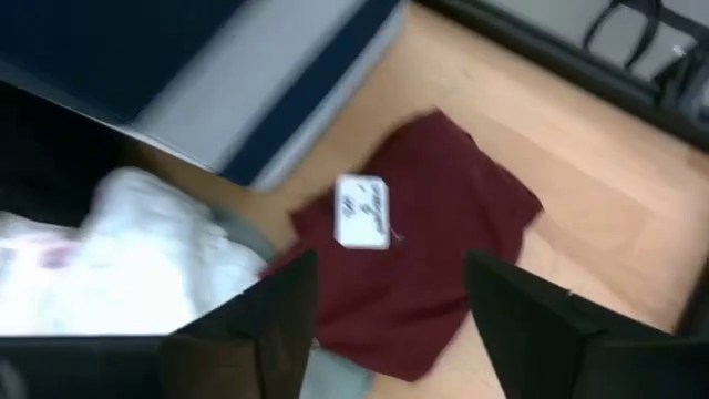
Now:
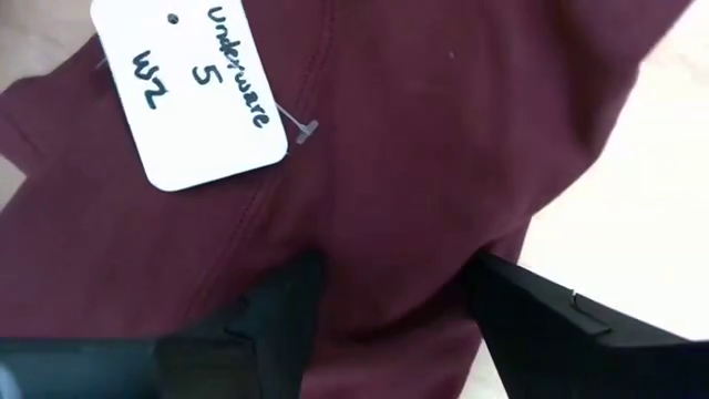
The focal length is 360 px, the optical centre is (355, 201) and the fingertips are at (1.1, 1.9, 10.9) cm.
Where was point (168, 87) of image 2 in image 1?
[355, 211]
